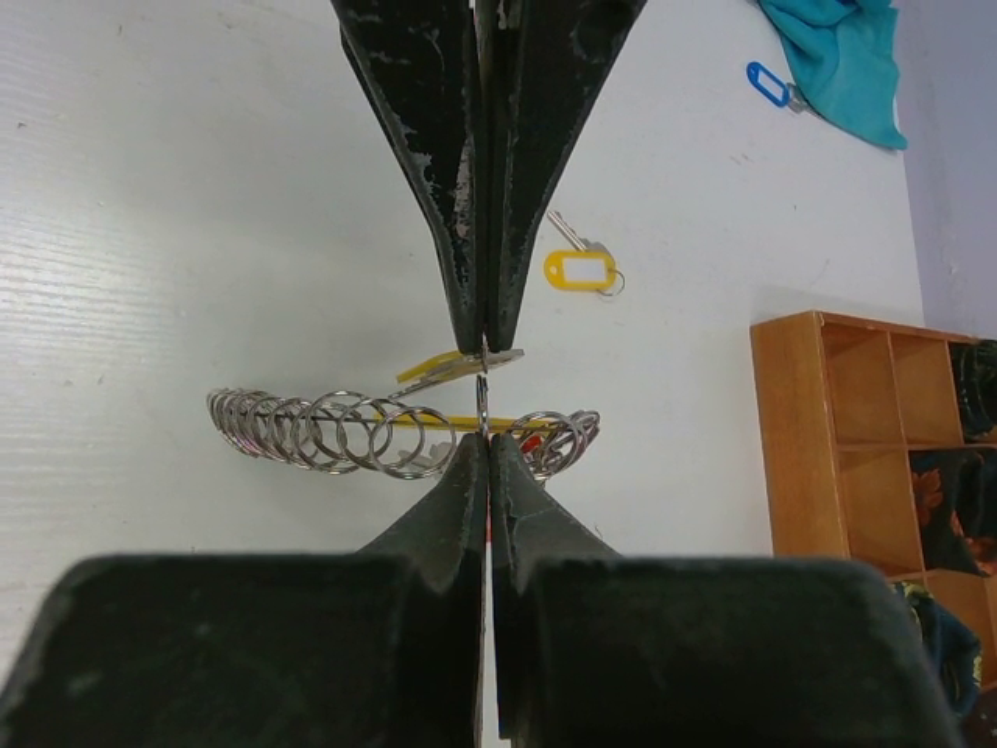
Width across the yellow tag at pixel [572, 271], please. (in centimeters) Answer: 2.3 cm
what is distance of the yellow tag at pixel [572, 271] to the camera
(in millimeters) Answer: 347 mm
